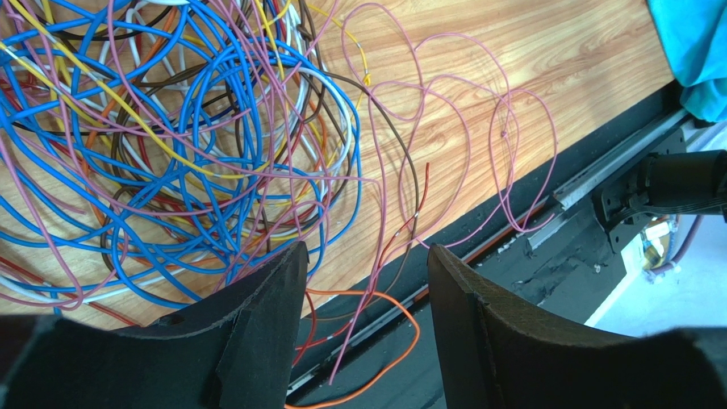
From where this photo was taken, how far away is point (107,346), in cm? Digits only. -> 4.1
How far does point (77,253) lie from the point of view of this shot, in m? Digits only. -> 0.151
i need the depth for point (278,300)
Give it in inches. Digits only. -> 4.0
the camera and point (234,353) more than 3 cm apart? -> yep
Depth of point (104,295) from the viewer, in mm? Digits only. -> 148
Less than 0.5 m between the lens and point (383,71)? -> yep
